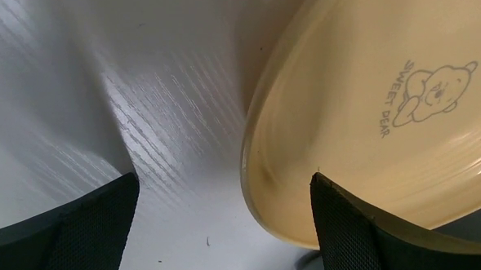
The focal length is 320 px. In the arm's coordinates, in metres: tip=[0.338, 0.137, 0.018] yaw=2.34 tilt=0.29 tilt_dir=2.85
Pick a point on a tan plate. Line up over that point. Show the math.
Tan plate: pixel (375, 97)
Where the gripper would land: (217, 165)
Gap right in the picture ≈ 0.072 m
Gap up in the picture ≈ 0.031 m
Picture right, in the arm's axes = (cos(yaw), sin(yaw)) = (cos(2.34), sin(2.34)) = (-0.696, 0.718)
Picture up, in the arm's axes = (-sin(yaw), cos(yaw)) = (-0.718, -0.696)
Move = gap right × picture right + gap up × picture up = 0.072 × (-0.696, 0.718) + 0.031 × (-0.718, -0.696) = (-0.072, 0.030) m
New position = tip + move = (0.338, 0.137) + (-0.072, 0.030) = (0.266, 0.167) m
Length of the move = √((-0.072)² + 0.030²) = 0.078 m
Already lined up (within 0.02 m)? 0.078 ≥ 0.02, so no
